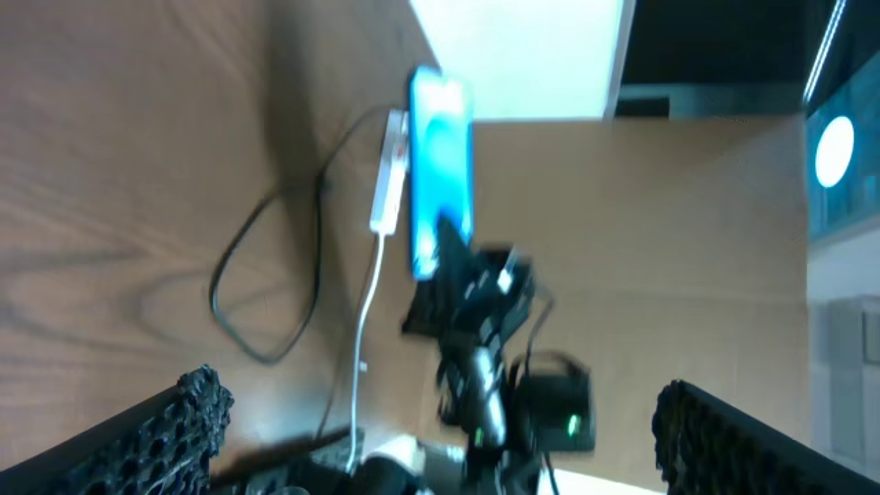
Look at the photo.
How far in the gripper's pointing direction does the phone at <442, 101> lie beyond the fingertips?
0.308 metres in the pointing direction.
